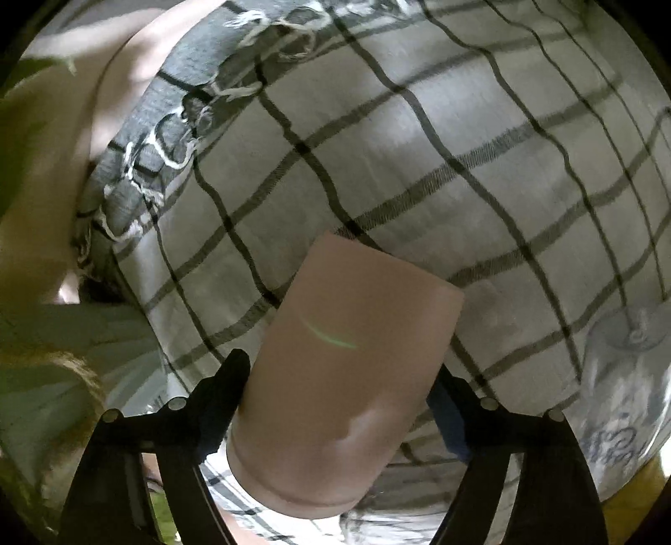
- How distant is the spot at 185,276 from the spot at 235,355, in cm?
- about 8.6 cm
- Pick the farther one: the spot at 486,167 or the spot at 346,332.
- the spot at 486,167
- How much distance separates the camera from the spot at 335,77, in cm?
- about 10.6 cm
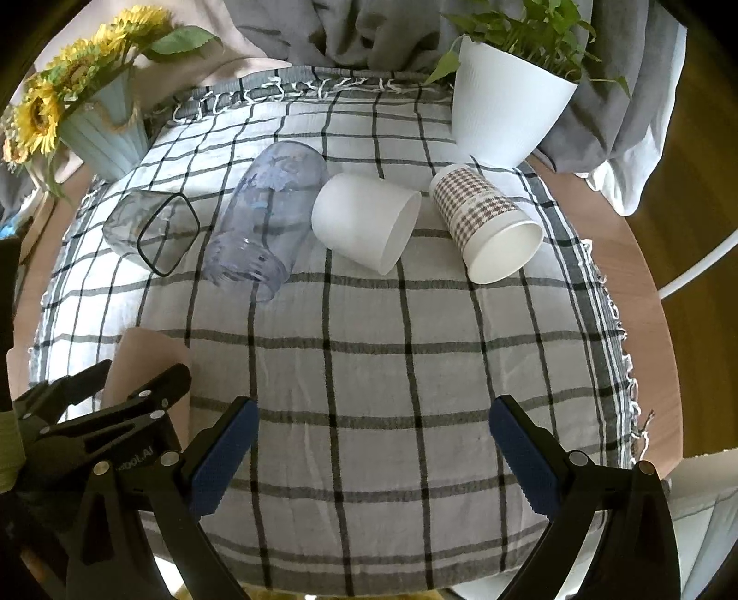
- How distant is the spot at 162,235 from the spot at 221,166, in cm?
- about 12.7 cm
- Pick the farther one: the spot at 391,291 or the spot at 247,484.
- the spot at 391,291
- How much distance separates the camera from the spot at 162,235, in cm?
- about 19.7 cm
